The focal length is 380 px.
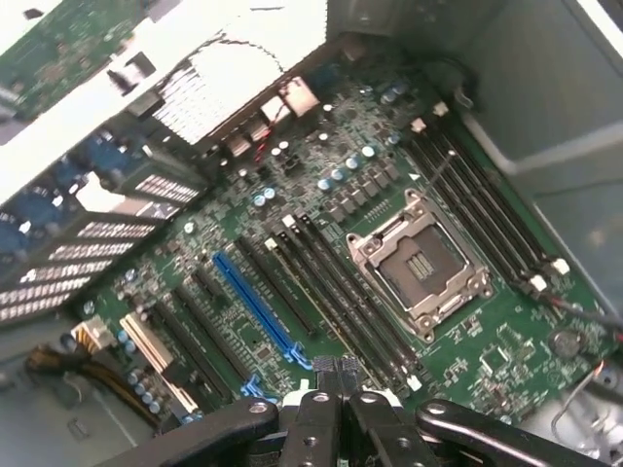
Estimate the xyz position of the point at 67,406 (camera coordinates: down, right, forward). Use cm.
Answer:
(10.8, -15.6, 24.4)

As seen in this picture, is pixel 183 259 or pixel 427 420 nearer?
pixel 427 420

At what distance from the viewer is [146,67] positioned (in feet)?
0.48

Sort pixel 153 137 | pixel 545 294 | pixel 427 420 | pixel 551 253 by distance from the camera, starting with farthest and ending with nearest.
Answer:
pixel 551 253 > pixel 545 294 > pixel 153 137 > pixel 427 420

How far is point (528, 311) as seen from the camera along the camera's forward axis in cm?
29.2

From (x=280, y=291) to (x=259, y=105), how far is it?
0.442ft

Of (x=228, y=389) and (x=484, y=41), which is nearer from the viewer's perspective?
(x=484, y=41)

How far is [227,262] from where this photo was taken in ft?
0.94

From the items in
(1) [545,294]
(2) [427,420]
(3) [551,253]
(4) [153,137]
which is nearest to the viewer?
(2) [427,420]

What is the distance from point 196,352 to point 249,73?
20.2 cm

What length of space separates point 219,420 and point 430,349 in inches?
9.17

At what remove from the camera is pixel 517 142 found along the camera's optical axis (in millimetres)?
259

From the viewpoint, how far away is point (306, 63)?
263 mm

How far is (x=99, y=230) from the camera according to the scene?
216 mm

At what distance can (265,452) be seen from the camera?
9.6cm

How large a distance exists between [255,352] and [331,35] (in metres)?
0.23

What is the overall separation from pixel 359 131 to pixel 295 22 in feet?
0.34

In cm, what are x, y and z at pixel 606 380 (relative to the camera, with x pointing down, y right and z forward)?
(11.6, 24.2, 30.9)

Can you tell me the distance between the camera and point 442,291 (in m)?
0.29

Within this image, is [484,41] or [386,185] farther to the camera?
[386,185]

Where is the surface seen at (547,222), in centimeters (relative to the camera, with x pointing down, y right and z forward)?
(-1.2, 17.6, 28.3)

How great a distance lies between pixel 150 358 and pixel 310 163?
0.19 meters

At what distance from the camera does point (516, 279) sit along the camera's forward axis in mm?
287
